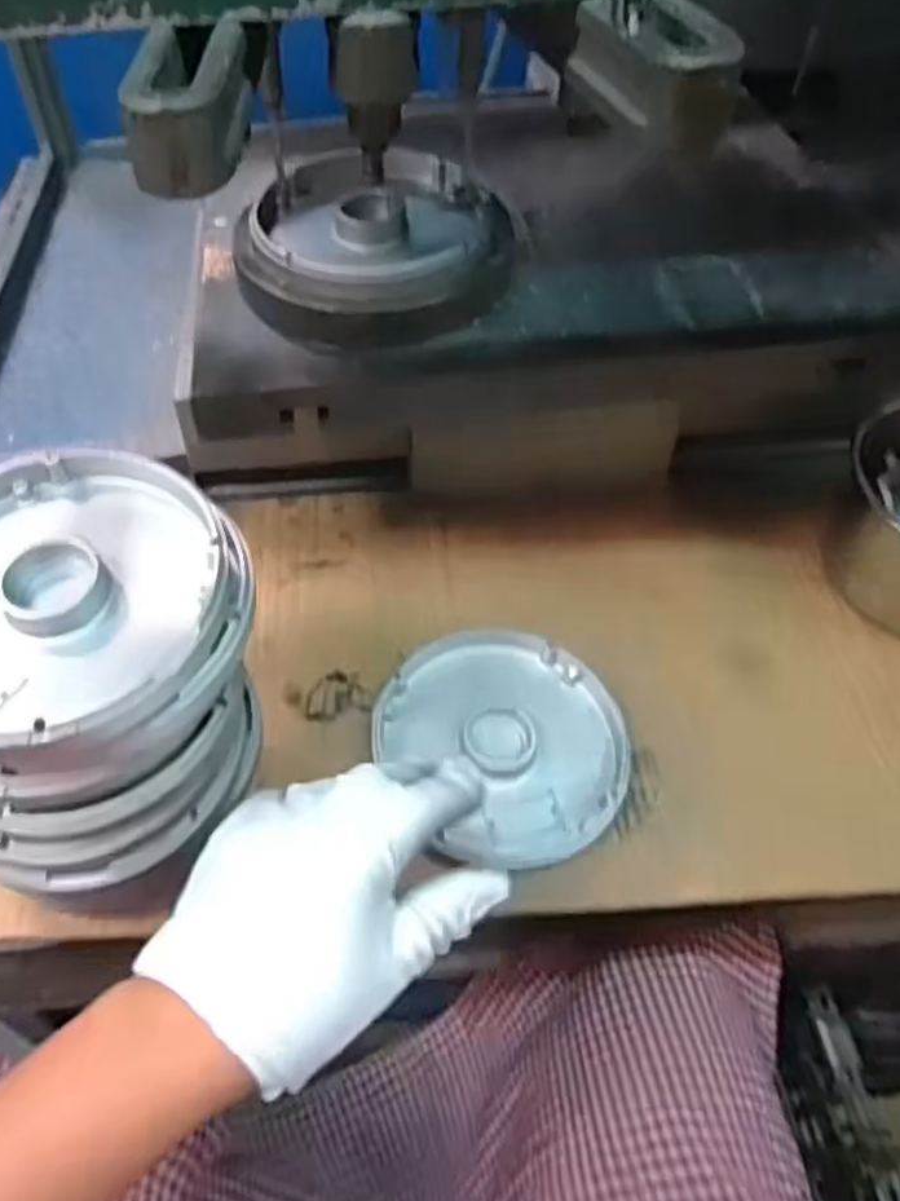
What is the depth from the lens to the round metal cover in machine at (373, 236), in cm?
52.2
